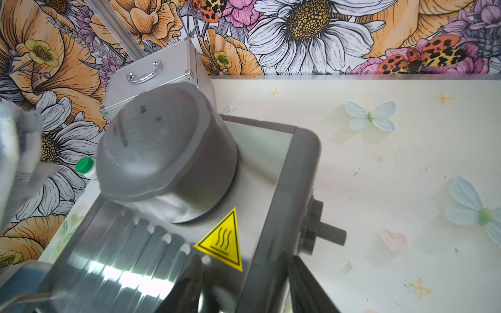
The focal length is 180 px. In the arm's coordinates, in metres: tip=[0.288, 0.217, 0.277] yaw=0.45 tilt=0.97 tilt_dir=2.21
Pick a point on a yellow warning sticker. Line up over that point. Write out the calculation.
Yellow warning sticker: at (224, 240)
Where the gripper would land: (247, 263)
Gap right in the picture ≈ -0.014 m
Gap up in the picture ≈ 0.011 m
Picture right, in the arm's axes = (cos(yaw), sin(yaw)) = (cos(0.45), sin(0.45)) = (0.900, 0.435)
Picture up, in the arm's axes = (-sin(yaw), cos(yaw)) = (-0.435, 0.900)
Move = gap right × picture right + gap up × picture up = -0.014 × (0.900, 0.435) + 0.011 × (-0.435, 0.900) = (-0.017, 0.004) m
Target = tip + move = (0.288, 0.217) + (-0.017, 0.004) = (0.271, 0.221) m
Distance to move = √((-0.017)² + 0.004²) = 0.017 m
Lined up before moving (within 0.02 m)? 0.017 < 0.02, so yes
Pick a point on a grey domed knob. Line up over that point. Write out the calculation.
Grey domed knob: at (162, 146)
Where the gripper would land: (247, 263)
Gap right in the picture ≈ -0.030 m
Gap up in the picture ≈ 0.047 m
Picture right, in the arm's axes = (cos(yaw), sin(yaw)) = (cos(0.45), sin(0.45)) = (0.900, 0.435)
Picture up, in the arm's axes = (-sin(yaw), cos(yaw)) = (-0.435, 0.900)
Move = gap right × picture right + gap up × picture up = -0.030 × (0.900, 0.435) + 0.047 × (-0.435, 0.900) = (-0.047, 0.029) m
Target = tip + move = (0.288, 0.217) + (-0.047, 0.029) = (0.241, 0.246) m
Distance to move = √((-0.047)² + 0.029²) = 0.055 m
Lined up before moving (within 0.02 m)? 0.055 ≥ 0.02, so no
